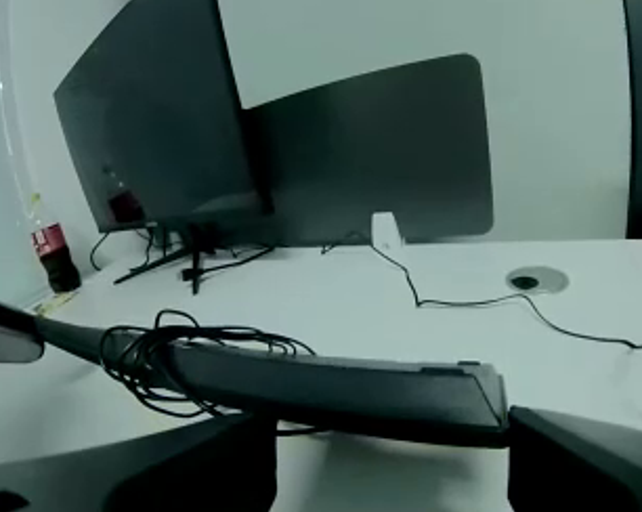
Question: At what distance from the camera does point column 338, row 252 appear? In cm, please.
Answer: 51.4 centimetres

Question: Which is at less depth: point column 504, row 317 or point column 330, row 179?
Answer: Point column 504, row 317

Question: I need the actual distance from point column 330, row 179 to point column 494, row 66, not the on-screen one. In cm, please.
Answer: 36.1 centimetres

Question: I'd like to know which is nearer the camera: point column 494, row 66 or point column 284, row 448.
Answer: Point column 284, row 448

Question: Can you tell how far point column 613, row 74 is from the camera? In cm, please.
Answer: 35.6 centimetres

